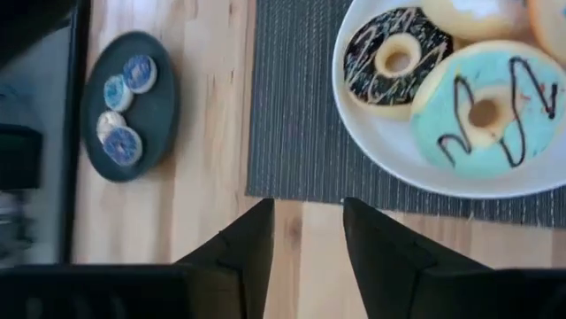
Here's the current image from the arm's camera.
Query: If you crop this photo a little at a time from the bottom edge, which of the brown iced donut at (398, 48) or the blue donut at (472, 150) gets cut off first?
Result: the blue donut
Query: Imagine arms parked at each side of the frame. Which arm, right or left, would need to stretch more to reach the black plate at (150, 115)?
Result: right
Query: From the middle of the image, which direction, left or right, should a sideways sweep go so that it reaches the border having never met the black plate at (150, 115)?
Result: right
